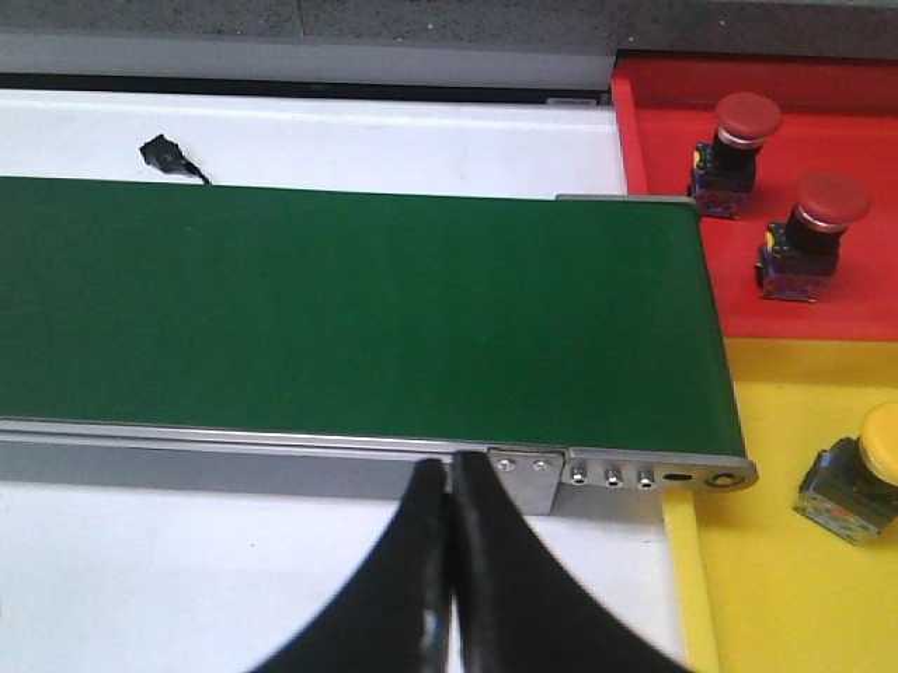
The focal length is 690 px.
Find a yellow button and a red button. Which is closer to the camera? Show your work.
Yellow button: at (880, 424), depth ≈ 29.0 cm
Red button: at (749, 115), depth ≈ 40.9 cm
Comparison: 29.0 < 40.9
Answer: yellow button
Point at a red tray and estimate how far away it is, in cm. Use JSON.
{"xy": [839, 105], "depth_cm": 51.9}
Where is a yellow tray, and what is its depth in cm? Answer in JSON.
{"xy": [778, 595], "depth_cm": 32.3}
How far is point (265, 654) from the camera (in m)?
0.312
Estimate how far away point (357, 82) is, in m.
0.543
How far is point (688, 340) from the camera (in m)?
0.326
